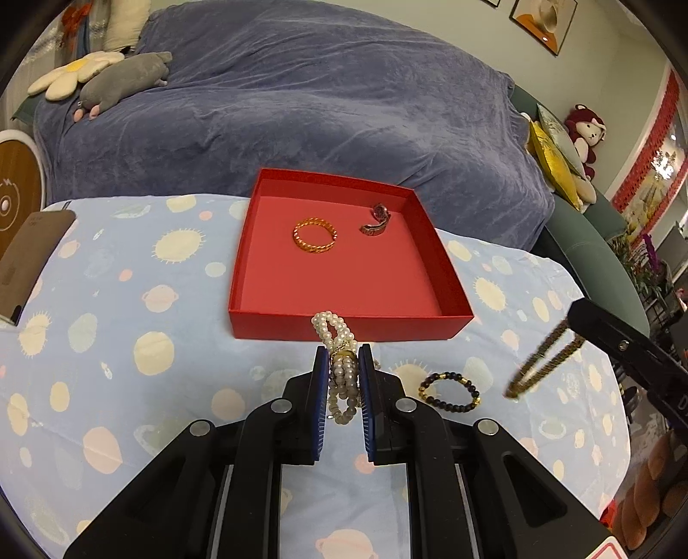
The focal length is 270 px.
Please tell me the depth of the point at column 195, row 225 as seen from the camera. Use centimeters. 31 cm.
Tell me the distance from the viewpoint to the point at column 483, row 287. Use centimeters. 38 cm.
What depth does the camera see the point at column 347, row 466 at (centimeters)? 19 cm.
